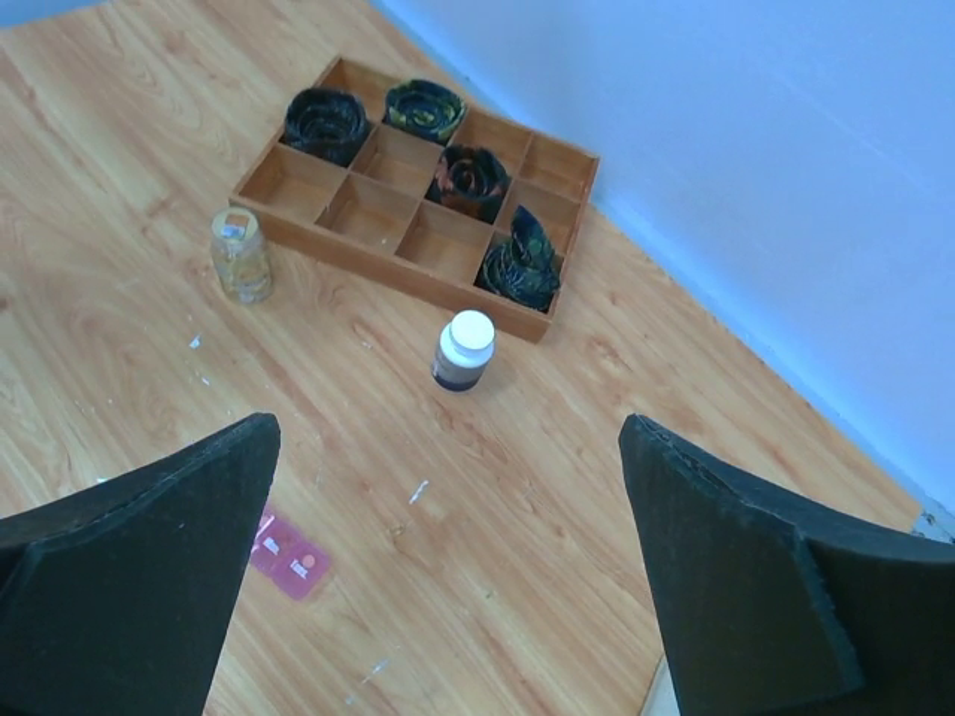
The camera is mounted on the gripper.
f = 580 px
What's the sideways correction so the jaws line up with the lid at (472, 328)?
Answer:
0.5 cm right
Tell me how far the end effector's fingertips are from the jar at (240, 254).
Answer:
43.0 cm
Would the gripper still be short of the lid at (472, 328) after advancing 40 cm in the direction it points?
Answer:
No
